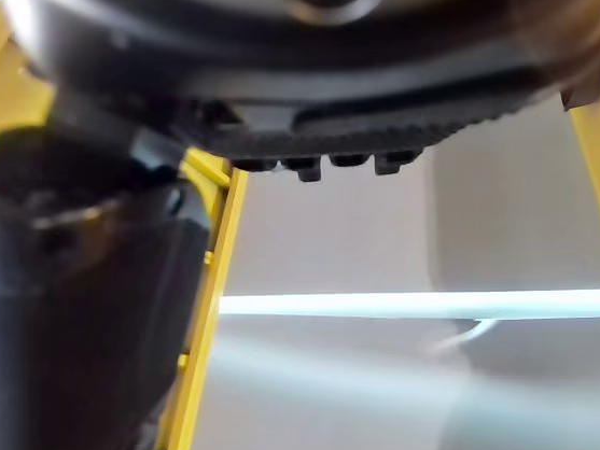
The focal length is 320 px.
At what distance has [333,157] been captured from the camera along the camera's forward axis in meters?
0.086

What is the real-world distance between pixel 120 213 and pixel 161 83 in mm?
20

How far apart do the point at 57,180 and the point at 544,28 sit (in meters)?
0.068

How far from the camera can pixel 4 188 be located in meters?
0.038

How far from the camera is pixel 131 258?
1.94 inches

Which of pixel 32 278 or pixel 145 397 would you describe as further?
pixel 145 397

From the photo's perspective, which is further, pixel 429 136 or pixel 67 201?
pixel 429 136

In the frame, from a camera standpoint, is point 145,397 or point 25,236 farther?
point 145,397

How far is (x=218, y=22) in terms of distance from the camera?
46 mm

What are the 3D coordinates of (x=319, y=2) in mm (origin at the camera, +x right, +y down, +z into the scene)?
(3, -31, 46)

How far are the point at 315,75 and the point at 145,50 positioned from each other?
2.5 cm

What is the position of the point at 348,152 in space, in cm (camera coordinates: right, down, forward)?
(1.1, -1.7, 7.6)

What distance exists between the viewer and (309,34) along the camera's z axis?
4.9cm

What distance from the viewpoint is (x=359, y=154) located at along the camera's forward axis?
3.24 inches

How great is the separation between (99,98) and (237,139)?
2.4 cm

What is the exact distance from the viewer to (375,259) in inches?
33.04

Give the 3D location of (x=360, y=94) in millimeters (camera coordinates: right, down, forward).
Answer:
(10, -22, 56)

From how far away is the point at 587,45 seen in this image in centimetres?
4.6

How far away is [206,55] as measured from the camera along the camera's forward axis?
4.8 centimetres
